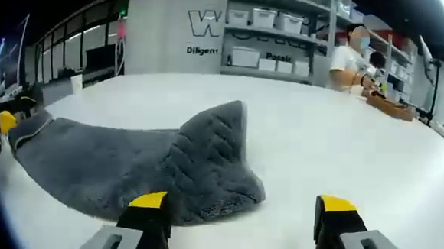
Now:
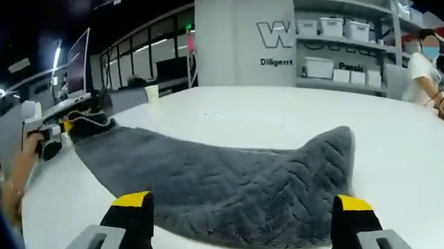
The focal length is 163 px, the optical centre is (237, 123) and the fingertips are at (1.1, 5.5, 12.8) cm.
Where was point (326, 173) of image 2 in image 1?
[213, 145]
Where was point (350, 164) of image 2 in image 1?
[242, 137]
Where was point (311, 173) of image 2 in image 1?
[195, 144]
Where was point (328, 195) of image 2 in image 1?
[218, 168]
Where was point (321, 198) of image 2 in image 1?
[209, 171]
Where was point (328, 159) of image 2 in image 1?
[215, 131]
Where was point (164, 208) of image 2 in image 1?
[74, 188]
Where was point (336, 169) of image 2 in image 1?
[224, 142]
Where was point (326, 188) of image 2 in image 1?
[216, 161]
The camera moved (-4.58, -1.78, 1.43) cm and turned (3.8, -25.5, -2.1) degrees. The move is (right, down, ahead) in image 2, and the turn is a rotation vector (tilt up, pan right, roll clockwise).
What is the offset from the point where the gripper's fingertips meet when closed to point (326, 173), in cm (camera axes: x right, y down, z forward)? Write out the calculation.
Same point in image 1: (213, 145)
Lens distortion: too large to triangulate
Depth by eye ≈ 14.8 cm
Right of the camera ≈ 9.4 cm
Down from the camera ≈ 5.3 cm
From the fingertips = (right, down, depth) - fingertips = (9.4, 5.3, 14.8) - (1.1, 5.5, 12.8) = (8.3, -0.2, 2.0) cm
Between the fingers? no
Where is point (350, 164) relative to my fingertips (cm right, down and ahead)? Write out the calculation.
Same point in image 1: (242, 137)
Lens distortion: too large to triangulate
Depth by eye ≈ 14.8 cm
Right of the camera ≈ 12.7 cm
Down from the camera ≈ 4.7 cm
From the fingertips = (right, down, depth) - fingertips = (12.7, 4.7, 14.8) - (1.1, 5.5, 12.8) = (11.6, -0.8, 2.0) cm
Between the fingers? no
